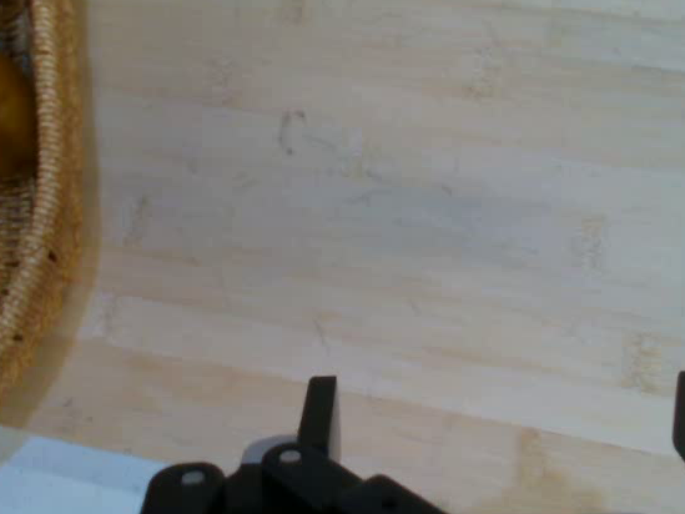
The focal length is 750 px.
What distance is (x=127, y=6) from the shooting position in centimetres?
39.0

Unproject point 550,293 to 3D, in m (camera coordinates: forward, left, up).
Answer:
(0.327, -0.091, -0.016)

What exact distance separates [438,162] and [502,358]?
0.310ft

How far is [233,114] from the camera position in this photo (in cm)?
36.8

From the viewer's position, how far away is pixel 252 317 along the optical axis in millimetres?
341

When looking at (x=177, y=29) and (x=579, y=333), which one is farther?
(x=177, y=29)

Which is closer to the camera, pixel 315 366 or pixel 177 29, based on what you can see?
pixel 315 366

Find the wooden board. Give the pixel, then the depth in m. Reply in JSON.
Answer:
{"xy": [462, 217], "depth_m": 0.340}

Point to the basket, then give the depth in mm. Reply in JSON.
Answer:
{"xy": [50, 217], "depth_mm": 294}

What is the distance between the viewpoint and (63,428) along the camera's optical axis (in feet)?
1.110

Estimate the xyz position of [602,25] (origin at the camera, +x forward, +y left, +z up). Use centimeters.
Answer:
(35.8, -12.3, 11.0)

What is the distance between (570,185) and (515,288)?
5.5cm

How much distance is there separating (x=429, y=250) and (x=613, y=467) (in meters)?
0.118

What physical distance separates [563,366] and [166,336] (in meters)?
0.175

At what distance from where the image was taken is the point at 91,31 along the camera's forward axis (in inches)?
15.32

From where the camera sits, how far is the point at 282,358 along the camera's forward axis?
1.097ft

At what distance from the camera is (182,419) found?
333mm

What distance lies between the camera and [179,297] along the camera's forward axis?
347 mm
